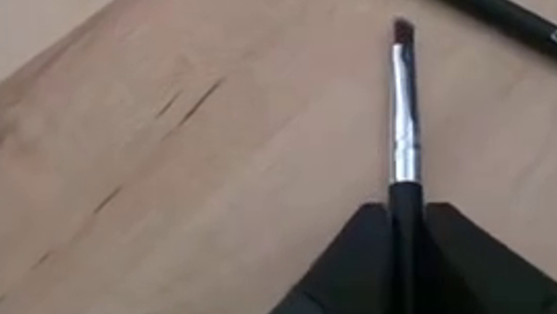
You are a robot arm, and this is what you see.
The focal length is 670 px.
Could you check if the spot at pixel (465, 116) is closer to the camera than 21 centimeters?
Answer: Yes
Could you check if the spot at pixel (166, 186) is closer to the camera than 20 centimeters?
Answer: Yes
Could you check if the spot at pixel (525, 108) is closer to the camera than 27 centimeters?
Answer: Yes
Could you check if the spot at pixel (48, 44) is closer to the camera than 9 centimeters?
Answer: No
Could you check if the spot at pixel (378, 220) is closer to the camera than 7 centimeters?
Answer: No
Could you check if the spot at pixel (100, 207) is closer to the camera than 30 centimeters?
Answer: Yes
